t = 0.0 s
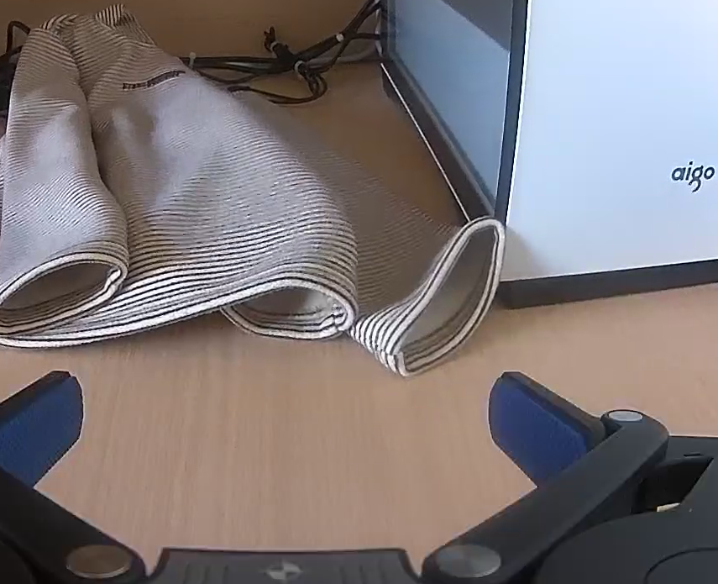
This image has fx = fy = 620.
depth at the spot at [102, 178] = 37.2 cm
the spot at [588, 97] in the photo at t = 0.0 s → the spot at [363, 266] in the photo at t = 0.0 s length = 15.2 cm
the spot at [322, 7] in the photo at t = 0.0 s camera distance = 60.0 cm
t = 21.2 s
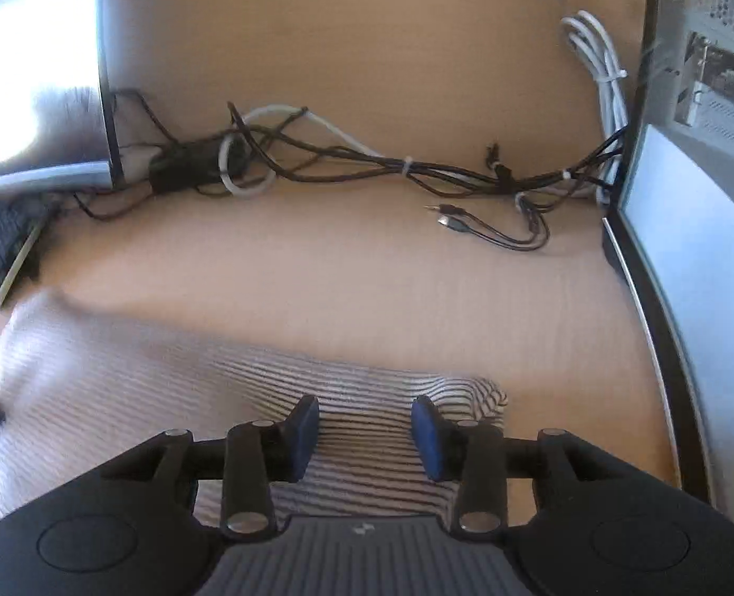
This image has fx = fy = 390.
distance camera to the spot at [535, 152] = 34.3 cm
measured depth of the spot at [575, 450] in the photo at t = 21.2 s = 7.5 cm
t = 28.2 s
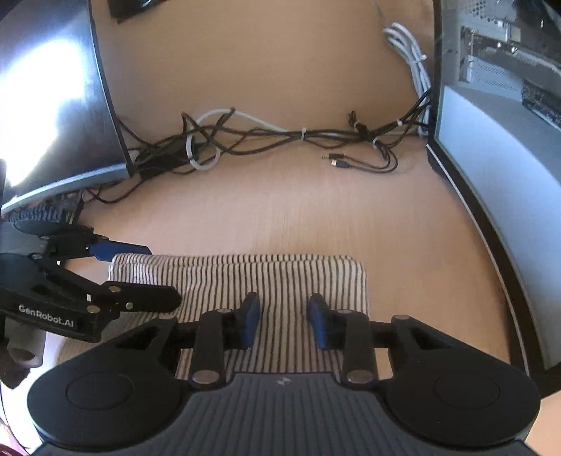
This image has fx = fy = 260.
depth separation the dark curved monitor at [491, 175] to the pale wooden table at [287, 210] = 9.8 cm
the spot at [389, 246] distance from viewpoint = 23.2 cm
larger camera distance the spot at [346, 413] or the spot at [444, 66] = the spot at [444, 66]
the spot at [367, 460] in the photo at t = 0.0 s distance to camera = 25.0 cm
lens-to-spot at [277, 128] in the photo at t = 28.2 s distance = 38.8 cm
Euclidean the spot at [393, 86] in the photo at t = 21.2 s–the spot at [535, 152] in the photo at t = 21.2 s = 15.1 cm
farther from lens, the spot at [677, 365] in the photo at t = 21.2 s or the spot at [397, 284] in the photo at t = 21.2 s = the spot at [397, 284] in the photo at t = 21.2 s
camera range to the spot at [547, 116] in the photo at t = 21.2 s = 31.8 cm
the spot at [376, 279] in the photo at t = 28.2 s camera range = 21.0 cm
